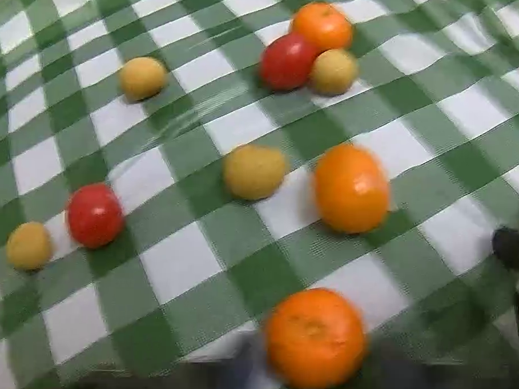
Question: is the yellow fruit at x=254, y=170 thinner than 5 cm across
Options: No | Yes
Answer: Yes

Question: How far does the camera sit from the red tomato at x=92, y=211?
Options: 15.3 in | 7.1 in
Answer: 7.1 in

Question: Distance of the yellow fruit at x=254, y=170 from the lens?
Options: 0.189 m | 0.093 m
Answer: 0.189 m

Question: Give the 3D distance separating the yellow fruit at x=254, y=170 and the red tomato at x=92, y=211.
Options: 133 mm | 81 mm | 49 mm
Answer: 81 mm

